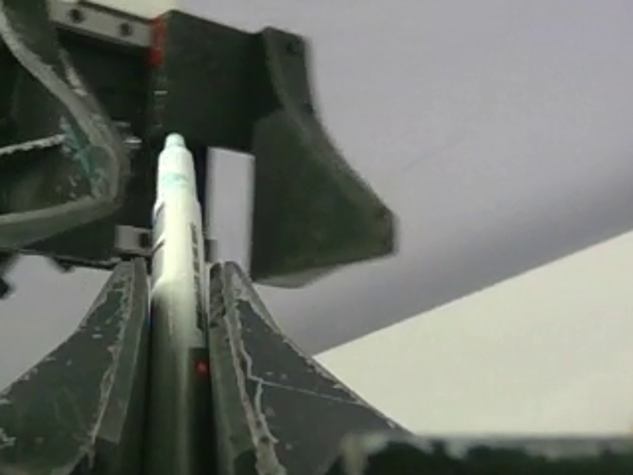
is pixel (x=111, y=335) further away than 22 cm from cam
True or false?
=> False
distance camera pixel (x=141, y=167)
(in cm) Reply in plain English.
=> The distance from the camera to pixel (x=141, y=167) comes out to 30.8 cm.
What depth would a depth sensor at the camera report for pixel (x=264, y=448)? (in cm) Reply in plain English.
=> Pixel (x=264, y=448) appears at a camera distance of 7.3 cm.
Taking pixel (x=380, y=230) as the reference, how far behind it is pixel (x=574, y=64) in depth? (in cm) Reply in plain English.
=> Depth-wise, pixel (x=574, y=64) exceeds pixel (x=380, y=230) by 65.8 cm.
How far is pixel (x=95, y=282) from where the picture was taken? (in cm) Reply in plain English.
=> The z-distance from the camera to pixel (x=95, y=282) is 85.9 cm.
Could you estimate how far pixel (x=218, y=78) is from the camera? (in cm) Reply in plain English.
=> Pixel (x=218, y=78) has a depth from the camera of 32.6 cm.
